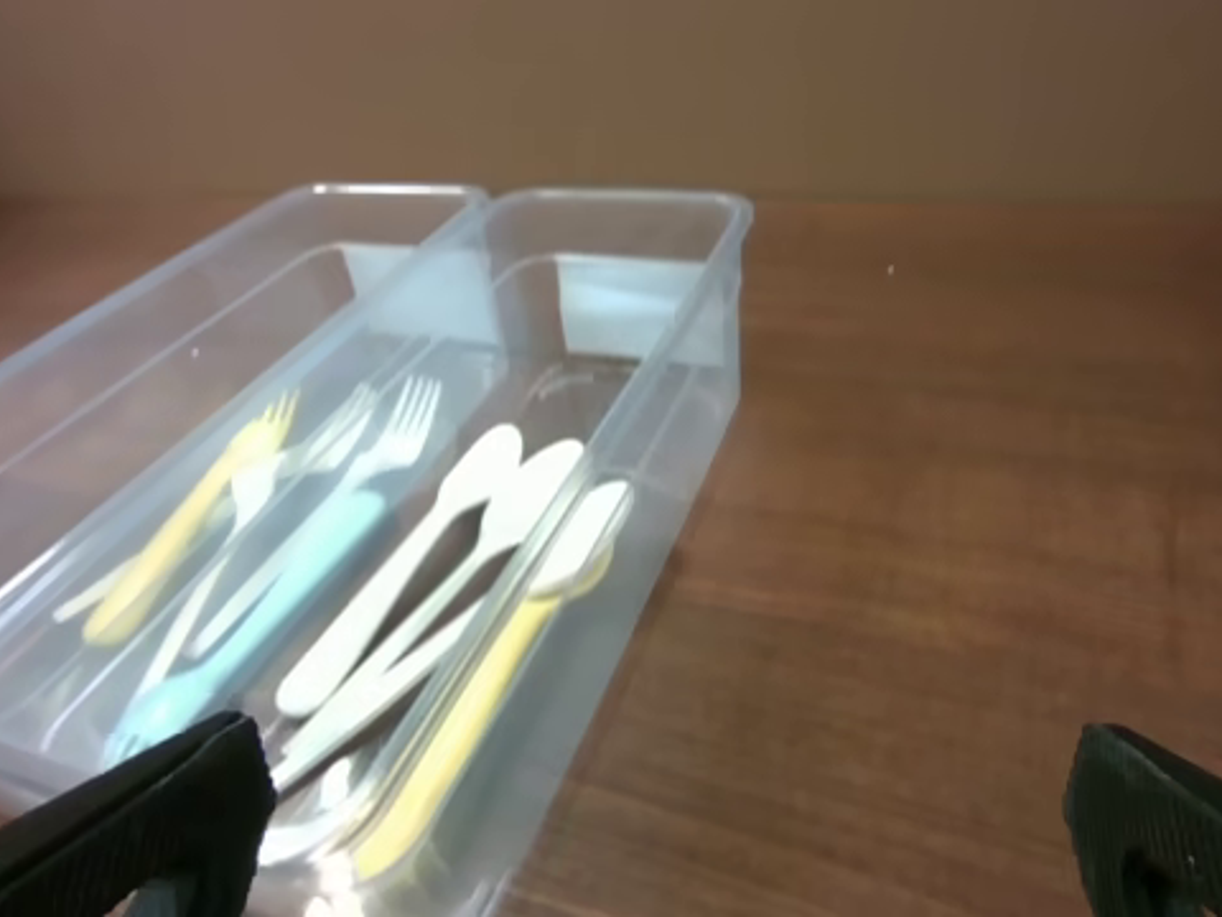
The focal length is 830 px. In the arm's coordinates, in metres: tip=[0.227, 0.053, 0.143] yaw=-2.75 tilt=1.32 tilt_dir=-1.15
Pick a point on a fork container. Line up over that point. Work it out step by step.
Fork container: pixel (166, 436)
Spot straight below the gripper: below the image
Offset right in the image ≈ -0.265 m
Offset up in the image ≈ 0.265 m
Image right, in the arm's axes = (cos(yaw), sin(yaw)) = (cos(-2.75), sin(-2.75)) = (-0.924, -0.382)
Image up, in the arm's axes = (-sin(yaw), cos(yaw)) = (0.382, -0.924)
Move = offset right × image right + offset up × image up = -0.265 × (-0.924, -0.382) + 0.265 × (0.382, -0.924) = (0.346, -0.144) m
New position = tip + move = (0.227, 0.053) + (0.346, -0.144) = (0.573, -0.091) m
Length of the move = √(0.346² + (-0.144)²) = 0.375 m
Already lined up (within 0.02 m)? 0.375 ≥ 0.02, so no
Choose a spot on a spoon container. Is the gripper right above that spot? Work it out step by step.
Spoon container: pixel (602, 459)
Spot straight below the gripper: below the image
Offset right in the image ≈ -0.029 m
Offset up in the image ≈ 0.141 m
Image right, in the arm's axes = (cos(yaw), sin(yaw)) = (cos(-2.75), sin(-2.75)) = (-0.924, -0.382)
Image up, in the arm's axes = (-sin(yaw), cos(yaw)) = (0.382, -0.924)
Move = offset right × image right + offset up × image up = -0.029 × (-0.924, -0.382) + 0.141 × (0.382, -0.924) = (0.081, -0.119) m
New position = tip + move = (0.227, 0.053) + (0.081, -0.119) = (0.308, -0.066) m
Length of the move = √(0.081² + (-0.119)²) = 0.144 m
Lined up (within 0.02 m)? 0.144 ≥ 0.02, so no
